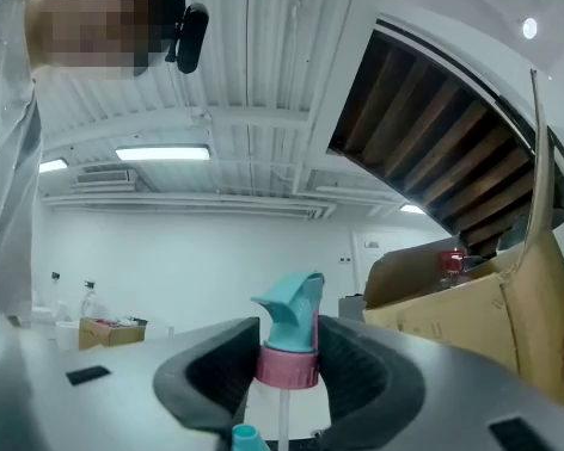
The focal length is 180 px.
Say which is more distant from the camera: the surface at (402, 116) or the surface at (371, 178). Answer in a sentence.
Looking at the surface at (402, 116) and the surface at (371, 178), the one further back is the surface at (371, 178).

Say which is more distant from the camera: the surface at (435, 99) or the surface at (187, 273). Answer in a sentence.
Looking at the surface at (435, 99) and the surface at (187, 273), the one further back is the surface at (187, 273).

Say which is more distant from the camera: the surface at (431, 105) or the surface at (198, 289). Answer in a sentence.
Looking at the surface at (431, 105) and the surface at (198, 289), the one further back is the surface at (198, 289).

